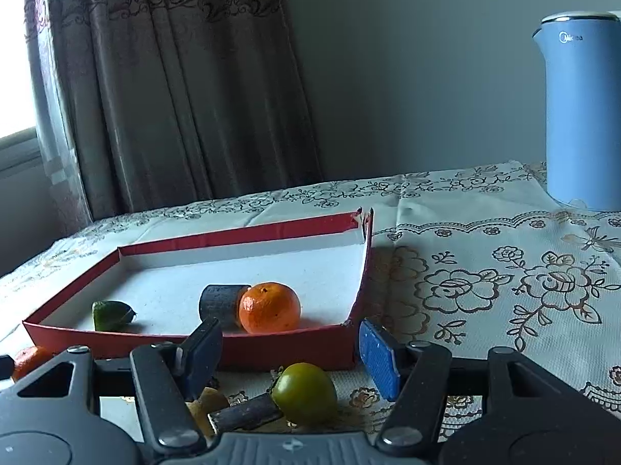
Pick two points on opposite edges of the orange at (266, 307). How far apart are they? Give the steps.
True size ≈ 4.3 cm
Edge pixels: (238, 310), (300, 304)
Size in the image = √((300 − 238)² + (310 − 304)²) = 62 px
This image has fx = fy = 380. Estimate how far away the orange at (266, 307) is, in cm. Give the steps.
Depth = focal length × true size ÷ size in the image = 380 × 4.3 ÷ 62 = 26.4 cm
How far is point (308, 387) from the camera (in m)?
0.178
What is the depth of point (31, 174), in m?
0.869
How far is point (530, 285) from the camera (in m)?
0.247
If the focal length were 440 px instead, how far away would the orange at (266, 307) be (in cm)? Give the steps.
Depth = focal length × true size ÷ size in the image = 440 × 4.3 ÷ 62 = 30.5 cm
